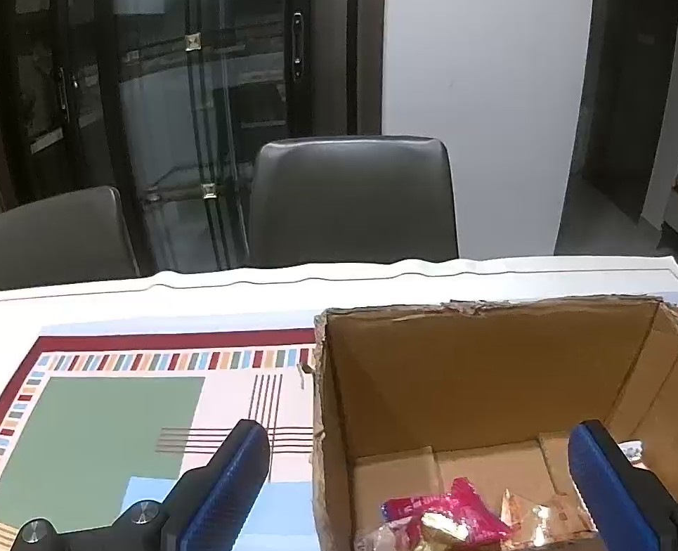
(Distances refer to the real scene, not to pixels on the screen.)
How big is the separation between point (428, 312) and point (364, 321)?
0.122ft

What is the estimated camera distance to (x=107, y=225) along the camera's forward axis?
0.662 m

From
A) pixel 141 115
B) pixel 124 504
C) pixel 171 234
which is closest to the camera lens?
pixel 124 504

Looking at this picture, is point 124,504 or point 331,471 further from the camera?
point 124,504

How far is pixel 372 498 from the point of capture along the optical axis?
0.934 ft

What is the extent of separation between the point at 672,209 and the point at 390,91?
185.1 cm

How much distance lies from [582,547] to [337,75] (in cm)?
128.3

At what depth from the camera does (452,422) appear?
292 millimetres

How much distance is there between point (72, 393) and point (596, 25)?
3693mm

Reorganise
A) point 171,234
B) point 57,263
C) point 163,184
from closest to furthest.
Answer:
1. point 57,263
2. point 163,184
3. point 171,234

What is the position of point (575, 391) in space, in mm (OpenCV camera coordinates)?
(173, 85, 276)

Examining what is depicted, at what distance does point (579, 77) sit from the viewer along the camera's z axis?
103.1 cm

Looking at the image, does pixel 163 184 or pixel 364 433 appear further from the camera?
pixel 163 184

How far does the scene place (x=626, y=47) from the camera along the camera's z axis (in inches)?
88.71

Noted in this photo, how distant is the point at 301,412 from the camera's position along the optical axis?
37.4cm

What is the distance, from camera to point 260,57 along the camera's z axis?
1193 millimetres

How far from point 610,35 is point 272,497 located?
3.538m

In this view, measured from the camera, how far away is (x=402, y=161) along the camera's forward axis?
2.519 feet

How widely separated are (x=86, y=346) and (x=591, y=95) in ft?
11.703

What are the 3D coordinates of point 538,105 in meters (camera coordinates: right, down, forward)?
(0.557, -0.511, 1.094)

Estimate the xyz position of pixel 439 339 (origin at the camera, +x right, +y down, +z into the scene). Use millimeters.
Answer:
(59, 38, 250)

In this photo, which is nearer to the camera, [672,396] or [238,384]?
[672,396]

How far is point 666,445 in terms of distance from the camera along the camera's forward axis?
219mm
